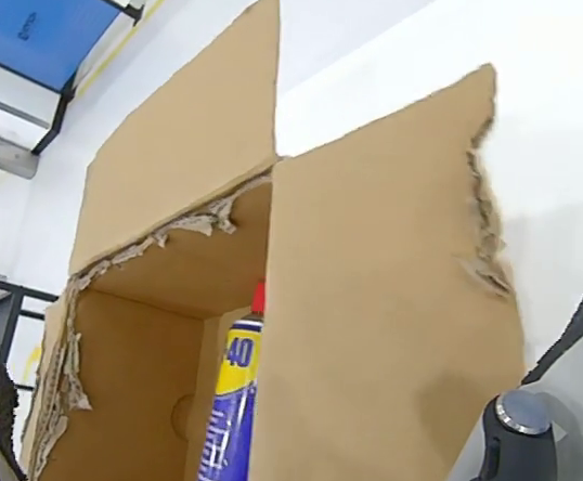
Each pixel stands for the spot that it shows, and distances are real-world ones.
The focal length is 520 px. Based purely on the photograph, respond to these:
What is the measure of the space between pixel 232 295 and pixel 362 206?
27.7 cm

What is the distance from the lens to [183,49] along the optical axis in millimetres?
2967

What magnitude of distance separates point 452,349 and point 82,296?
394 mm

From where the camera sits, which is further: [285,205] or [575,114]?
[575,114]

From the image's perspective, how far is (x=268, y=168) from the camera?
28.5cm

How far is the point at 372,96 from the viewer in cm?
49.4

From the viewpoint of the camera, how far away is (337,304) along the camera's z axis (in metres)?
0.22

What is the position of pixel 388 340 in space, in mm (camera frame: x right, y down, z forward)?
(33, 39, 195)

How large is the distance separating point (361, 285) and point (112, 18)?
4.16 meters

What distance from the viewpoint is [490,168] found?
37.6 centimetres

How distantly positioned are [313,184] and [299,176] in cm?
1.3

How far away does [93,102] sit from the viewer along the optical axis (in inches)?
161.23

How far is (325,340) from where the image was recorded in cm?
21.8

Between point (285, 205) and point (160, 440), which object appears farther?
point (160, 440)

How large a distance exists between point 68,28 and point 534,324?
14.504 ft

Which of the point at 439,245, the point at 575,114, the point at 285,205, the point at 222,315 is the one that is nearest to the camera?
the point at 439,245

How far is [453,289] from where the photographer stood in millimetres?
182

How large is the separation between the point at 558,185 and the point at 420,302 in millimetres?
196

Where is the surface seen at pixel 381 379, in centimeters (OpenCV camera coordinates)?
(3.0, 5.3, 19.1)

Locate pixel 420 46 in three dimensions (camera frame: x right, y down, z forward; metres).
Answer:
(0.107, -0.169, 0.464)

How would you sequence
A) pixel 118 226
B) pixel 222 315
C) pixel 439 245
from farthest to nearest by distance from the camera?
1. pixel 222 315
2. pixel 118 226
3. pixel 439 245

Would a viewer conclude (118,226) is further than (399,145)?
Yes

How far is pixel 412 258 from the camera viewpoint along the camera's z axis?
0.20m
